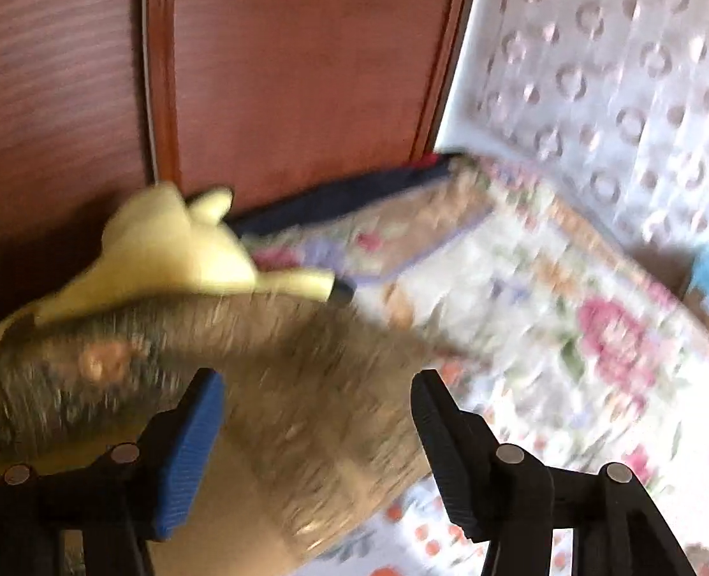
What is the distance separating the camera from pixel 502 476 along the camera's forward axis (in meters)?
0.073

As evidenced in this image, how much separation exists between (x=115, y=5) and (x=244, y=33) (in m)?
0.214

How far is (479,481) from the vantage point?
0.074 metres

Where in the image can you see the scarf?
(167, 371)

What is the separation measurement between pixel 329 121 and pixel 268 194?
203mm

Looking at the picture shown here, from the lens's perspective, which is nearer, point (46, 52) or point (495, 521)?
point (495, 521)

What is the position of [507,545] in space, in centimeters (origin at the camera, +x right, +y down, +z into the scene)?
(2.8, 4.4, 5.4)

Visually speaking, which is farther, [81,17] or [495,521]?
[81,17]

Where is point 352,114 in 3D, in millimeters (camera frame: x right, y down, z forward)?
(1, -381, 811)

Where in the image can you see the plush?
(174, 244)

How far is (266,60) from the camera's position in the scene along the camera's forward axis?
1.893ft

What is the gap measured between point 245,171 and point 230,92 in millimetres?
173

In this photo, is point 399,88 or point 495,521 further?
point 399,88

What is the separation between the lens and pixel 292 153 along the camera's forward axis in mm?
769

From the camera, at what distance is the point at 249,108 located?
0.620 metres

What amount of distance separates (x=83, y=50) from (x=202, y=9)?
0.183 meters

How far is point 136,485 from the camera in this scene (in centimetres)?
6.4

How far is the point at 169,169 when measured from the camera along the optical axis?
585mm

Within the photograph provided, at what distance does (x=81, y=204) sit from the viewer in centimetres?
52.4
